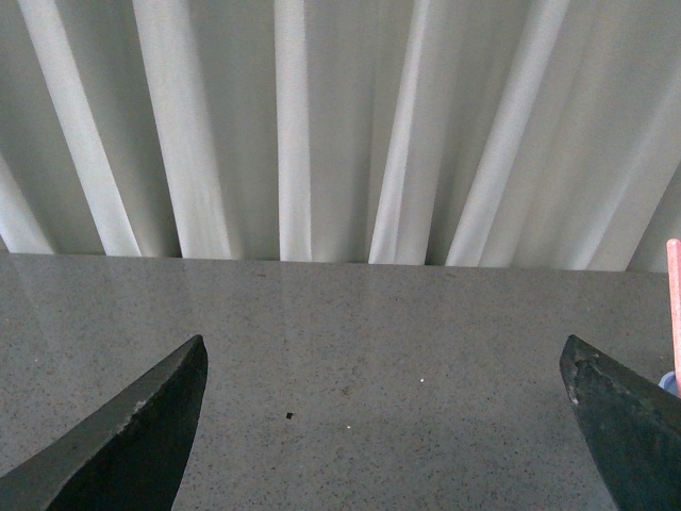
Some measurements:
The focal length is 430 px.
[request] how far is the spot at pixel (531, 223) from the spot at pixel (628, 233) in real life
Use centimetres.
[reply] I get 13.7 cm.
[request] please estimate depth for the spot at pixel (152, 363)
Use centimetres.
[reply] Approximately 46.5 cm.
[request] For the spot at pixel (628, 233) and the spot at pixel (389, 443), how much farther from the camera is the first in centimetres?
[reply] by 22.3 cm
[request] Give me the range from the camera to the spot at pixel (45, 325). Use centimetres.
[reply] Close to 51.8 cm.
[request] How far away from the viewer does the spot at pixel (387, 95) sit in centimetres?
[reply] 52.8 cm, roughly.
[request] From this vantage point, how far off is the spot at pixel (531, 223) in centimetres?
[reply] About 62.7 cm.
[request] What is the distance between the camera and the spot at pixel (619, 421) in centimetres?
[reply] Depth: 8.0 cm.
